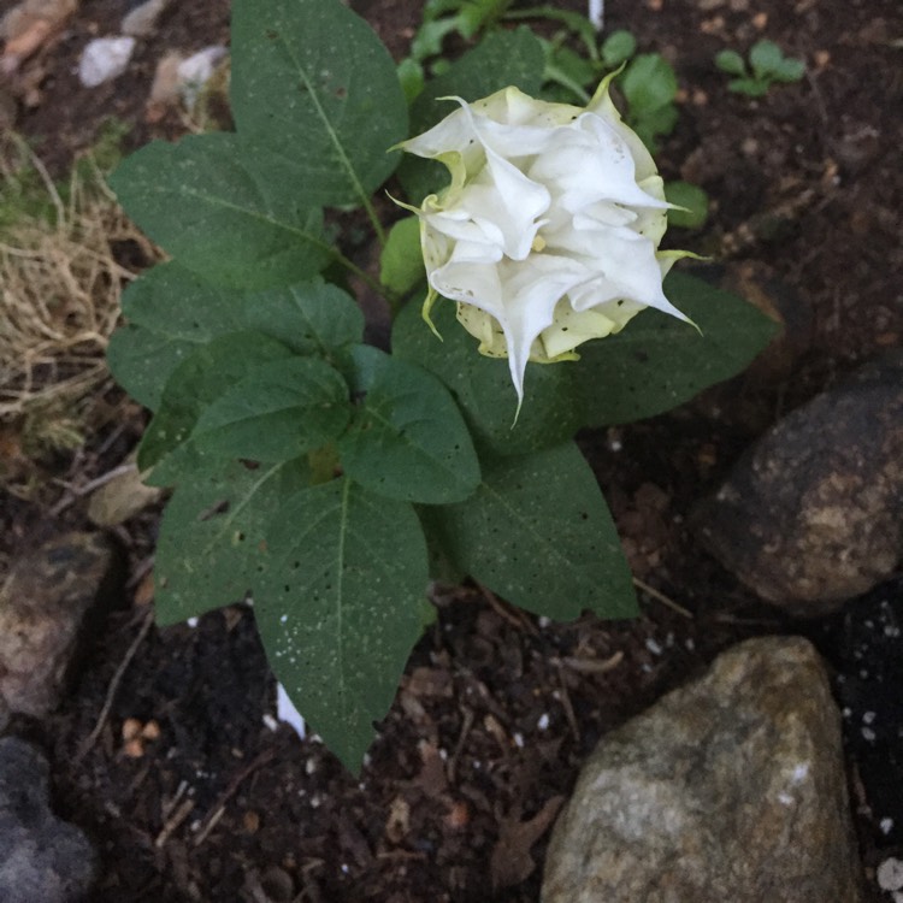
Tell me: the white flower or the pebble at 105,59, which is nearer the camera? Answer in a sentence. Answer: The white flower sits closer.
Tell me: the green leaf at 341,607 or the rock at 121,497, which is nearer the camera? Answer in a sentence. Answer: The green leaf sits closer.
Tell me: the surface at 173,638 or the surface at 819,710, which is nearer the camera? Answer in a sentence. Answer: The surface at 819,710 sits closer.
